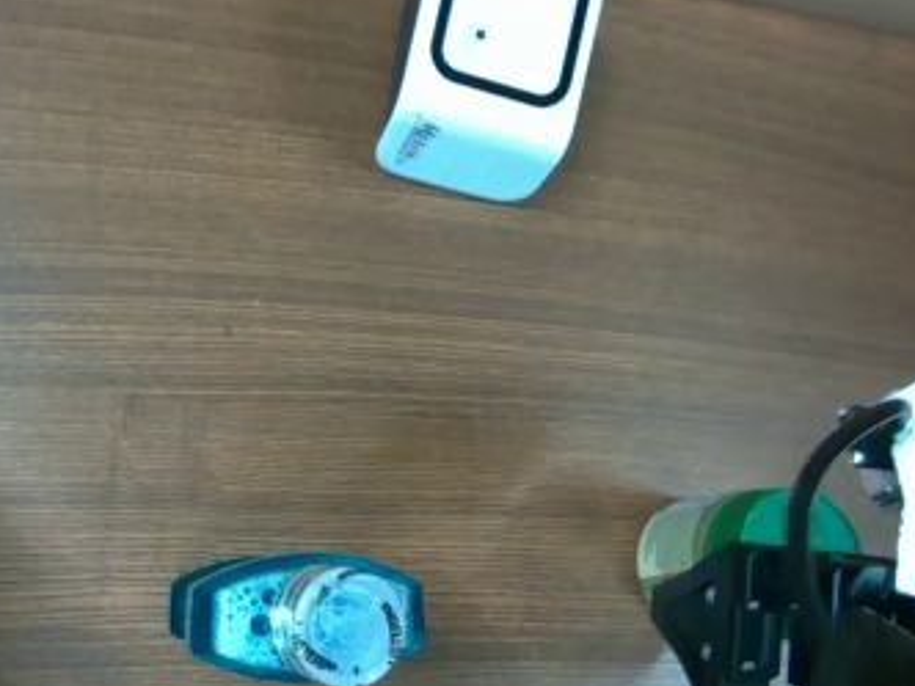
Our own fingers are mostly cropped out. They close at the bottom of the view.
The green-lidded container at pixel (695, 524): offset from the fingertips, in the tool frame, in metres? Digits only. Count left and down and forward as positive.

(-0.150, 0.183, 0.261)

